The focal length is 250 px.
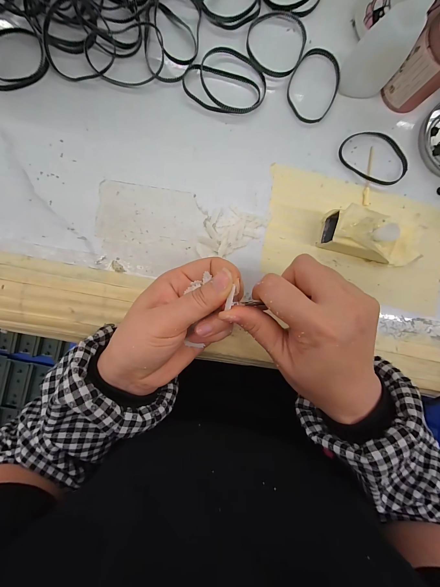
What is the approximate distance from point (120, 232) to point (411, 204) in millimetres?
293

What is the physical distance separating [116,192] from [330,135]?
0.718 ft

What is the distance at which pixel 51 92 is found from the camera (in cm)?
23.3

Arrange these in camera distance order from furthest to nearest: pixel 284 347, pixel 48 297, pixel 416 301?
pixel 416 301
pixel 48 297
pixel 284 347

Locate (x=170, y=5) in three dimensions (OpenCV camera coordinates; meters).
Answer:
(-0.046, -0.268, 0.234)

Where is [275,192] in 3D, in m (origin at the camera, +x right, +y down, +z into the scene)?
(0.055, -0.100, 0.249)

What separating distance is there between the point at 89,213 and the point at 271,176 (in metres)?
0.180

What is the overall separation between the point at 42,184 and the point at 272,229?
0.222 meters

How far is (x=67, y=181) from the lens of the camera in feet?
0.774

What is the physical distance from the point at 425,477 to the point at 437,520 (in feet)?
0.157

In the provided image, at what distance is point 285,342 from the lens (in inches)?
6.98

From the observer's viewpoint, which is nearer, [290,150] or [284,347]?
[284,347]

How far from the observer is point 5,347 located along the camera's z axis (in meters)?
0.507

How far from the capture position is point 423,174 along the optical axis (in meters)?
0.257

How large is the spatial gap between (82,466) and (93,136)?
0.315 m

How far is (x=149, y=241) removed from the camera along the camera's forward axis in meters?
0.244

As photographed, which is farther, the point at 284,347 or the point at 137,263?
the point at 137,263

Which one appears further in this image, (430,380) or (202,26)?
(430,380)

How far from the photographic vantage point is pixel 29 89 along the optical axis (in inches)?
9.10

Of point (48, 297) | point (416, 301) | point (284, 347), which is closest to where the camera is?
point (284, 347)

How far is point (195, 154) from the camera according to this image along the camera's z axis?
0.797 ft

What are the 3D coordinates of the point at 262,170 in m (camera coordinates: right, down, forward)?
(0.042, -0.121, 0.248)

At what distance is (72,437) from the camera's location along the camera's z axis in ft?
0.668
